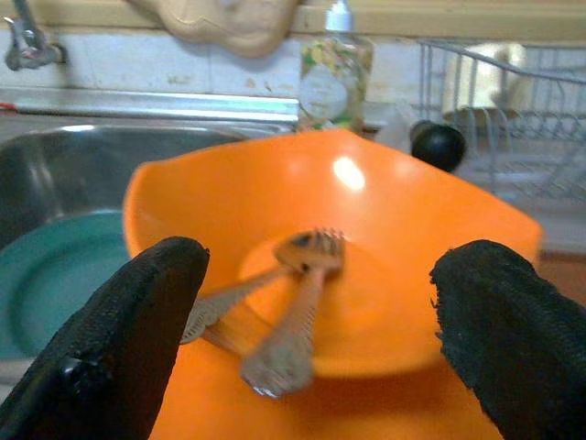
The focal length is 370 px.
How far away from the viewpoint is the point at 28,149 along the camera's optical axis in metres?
0.484

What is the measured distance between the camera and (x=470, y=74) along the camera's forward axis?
15.80 inches

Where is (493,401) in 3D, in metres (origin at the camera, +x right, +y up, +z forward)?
(0.041, -0.038, 0.074)

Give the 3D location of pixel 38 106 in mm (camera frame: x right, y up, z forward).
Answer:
(-388, 165, 559)

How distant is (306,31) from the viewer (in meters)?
0.514

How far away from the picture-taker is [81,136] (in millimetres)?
511

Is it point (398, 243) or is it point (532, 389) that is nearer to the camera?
point (532, 389)

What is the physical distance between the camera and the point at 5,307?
335mm

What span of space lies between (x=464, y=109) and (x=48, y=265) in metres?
0.484

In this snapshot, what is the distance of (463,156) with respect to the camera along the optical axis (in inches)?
12.54

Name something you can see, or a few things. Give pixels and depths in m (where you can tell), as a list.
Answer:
- spoon (233, 294)
- fork (298, 311): 0.141 m

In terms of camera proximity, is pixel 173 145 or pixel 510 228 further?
pixel 173 145

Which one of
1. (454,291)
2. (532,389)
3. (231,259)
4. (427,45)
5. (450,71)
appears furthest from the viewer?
(427,45)

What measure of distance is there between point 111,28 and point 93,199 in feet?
0.833

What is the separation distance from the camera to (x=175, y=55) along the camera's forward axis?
544 mm

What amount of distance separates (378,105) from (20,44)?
1.627ft

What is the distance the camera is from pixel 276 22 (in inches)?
19.41

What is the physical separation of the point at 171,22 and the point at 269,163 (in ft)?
1.204
